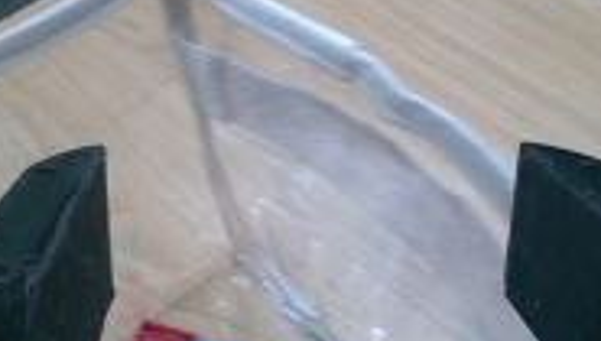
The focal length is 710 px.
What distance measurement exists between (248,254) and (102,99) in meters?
0.163

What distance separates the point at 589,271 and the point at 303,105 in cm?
16.3

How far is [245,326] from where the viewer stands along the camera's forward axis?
0.367 meters

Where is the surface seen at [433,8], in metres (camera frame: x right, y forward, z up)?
(0.093, 0.503, 0.115)

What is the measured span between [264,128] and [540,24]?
12.10 inches

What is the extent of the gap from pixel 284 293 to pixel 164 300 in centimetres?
6.5

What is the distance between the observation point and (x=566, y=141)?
0.426 meters

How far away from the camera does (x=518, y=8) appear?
49.7 cm

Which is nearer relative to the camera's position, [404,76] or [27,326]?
[27,326]

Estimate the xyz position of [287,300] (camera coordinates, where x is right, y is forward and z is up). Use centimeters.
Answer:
(-0.8, 37.4, -6.8)

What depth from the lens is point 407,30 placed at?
0.491m

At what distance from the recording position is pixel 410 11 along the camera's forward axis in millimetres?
503

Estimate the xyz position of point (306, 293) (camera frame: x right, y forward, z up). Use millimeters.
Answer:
(3, 375, -65)

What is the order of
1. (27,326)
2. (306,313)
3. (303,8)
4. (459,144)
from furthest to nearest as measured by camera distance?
(303,8), (306,313), (459,144), (27,326)

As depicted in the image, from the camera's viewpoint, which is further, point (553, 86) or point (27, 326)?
point (553, 86)

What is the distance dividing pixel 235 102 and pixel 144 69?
0.258 m

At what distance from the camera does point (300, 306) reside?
0.371m

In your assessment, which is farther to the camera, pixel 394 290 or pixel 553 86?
pixel 553 86

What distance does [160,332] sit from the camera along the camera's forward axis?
1.157 feet

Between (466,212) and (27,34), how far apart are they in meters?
0.139

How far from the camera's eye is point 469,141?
17.3 centimetres

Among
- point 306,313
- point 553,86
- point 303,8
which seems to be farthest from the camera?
point 303,8

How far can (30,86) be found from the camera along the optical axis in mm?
484
